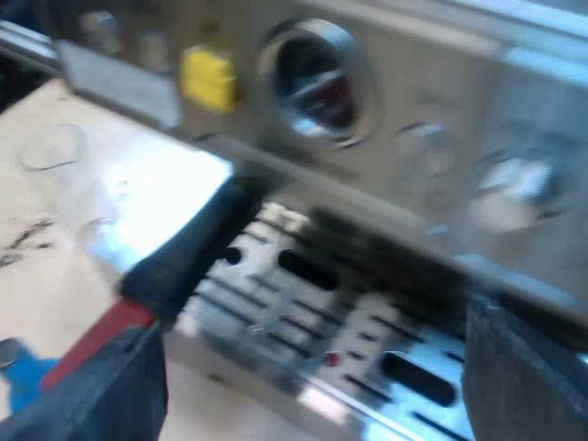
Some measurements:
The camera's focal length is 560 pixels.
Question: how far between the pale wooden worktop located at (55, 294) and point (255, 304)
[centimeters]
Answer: 19.7 centimeters

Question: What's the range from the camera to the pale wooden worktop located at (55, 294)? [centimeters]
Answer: 48.9 centimeters

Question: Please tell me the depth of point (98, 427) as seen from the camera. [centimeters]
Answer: 8.0 centimeters

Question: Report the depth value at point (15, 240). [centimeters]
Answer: 53.2 centimeters

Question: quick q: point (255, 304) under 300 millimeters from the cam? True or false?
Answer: False

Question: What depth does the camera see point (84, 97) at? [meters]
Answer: 0.284 meters

